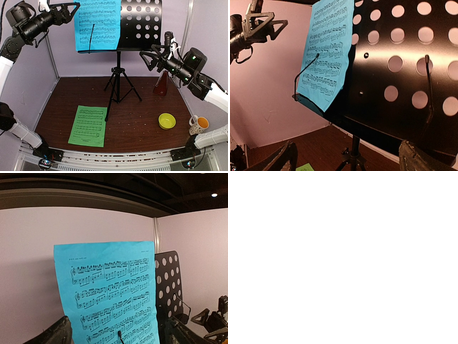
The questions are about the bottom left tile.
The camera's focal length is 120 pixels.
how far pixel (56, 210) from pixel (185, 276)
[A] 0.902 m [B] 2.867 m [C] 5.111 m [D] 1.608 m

A

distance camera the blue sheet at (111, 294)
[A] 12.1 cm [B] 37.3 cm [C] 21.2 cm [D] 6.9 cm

C

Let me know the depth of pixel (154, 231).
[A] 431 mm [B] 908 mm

B

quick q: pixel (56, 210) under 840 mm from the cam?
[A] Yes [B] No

A

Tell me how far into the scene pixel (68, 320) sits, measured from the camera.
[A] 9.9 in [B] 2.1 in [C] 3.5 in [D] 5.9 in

C

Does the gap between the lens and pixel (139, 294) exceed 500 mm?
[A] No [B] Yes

A

